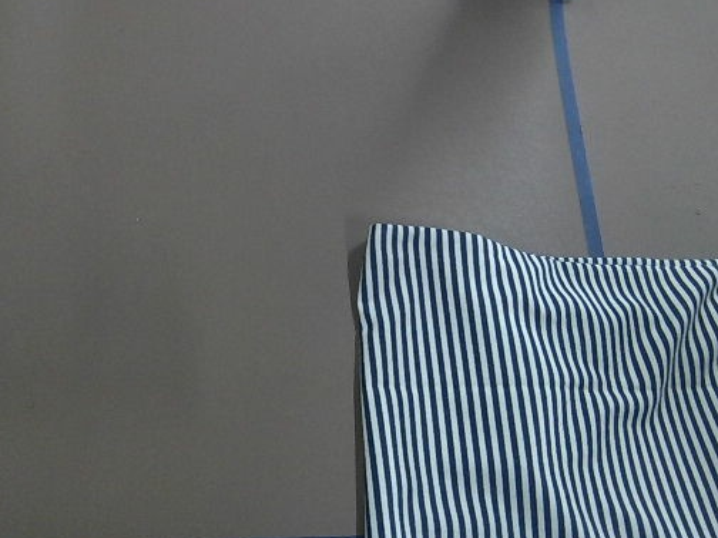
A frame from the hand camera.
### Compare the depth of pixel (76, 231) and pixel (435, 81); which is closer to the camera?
pixel (76, 231)

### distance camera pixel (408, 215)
around 37.9 centimetres

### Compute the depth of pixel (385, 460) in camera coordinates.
around 32.4 centimetres

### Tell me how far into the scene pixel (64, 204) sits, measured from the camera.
around 34.1 centimetres

